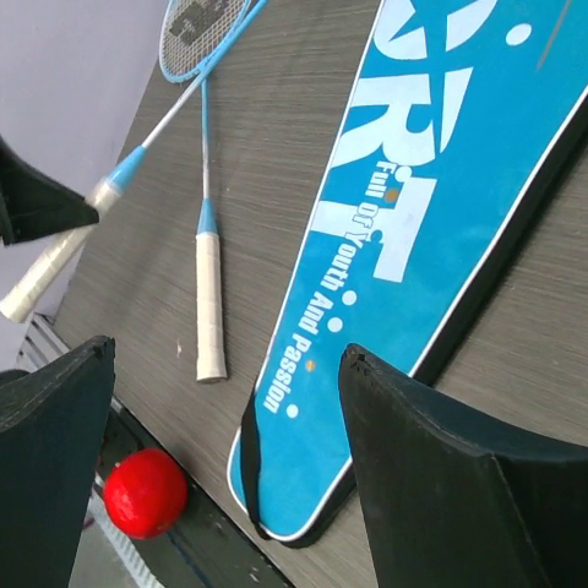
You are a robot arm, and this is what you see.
Prompt: The red ball lands on which side, right or left, if the image is flipped top-to-bottom?
A) left
B) right
Response: A

Prompt: If this picture were projected onto a screen, which side would the red ball be on for the audience in front: left or right?
A) right
B) left
Response: B

